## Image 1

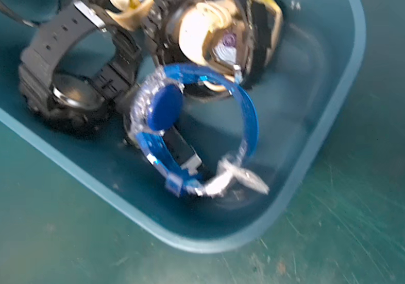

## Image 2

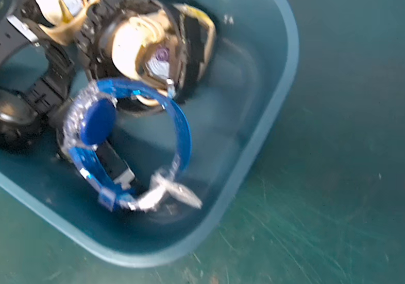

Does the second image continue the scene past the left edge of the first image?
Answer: no
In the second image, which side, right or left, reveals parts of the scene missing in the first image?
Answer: right
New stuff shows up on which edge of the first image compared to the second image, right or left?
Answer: left
